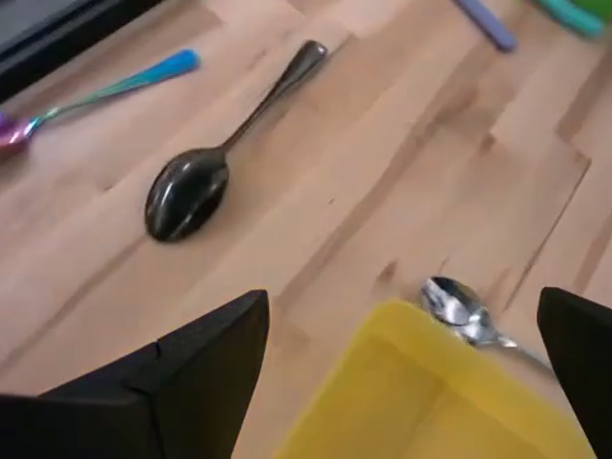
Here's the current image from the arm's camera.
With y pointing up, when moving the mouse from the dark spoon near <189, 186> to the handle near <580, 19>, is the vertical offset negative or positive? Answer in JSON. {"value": "positive"}
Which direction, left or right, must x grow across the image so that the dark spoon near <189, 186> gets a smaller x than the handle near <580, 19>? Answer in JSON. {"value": "right"}
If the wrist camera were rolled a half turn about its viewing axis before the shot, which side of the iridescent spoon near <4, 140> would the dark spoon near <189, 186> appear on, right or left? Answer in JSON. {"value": "left"}
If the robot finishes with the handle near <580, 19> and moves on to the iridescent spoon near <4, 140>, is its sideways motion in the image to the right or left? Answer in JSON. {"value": "left"}
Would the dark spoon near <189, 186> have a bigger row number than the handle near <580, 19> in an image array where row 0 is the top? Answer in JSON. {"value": "yes"}
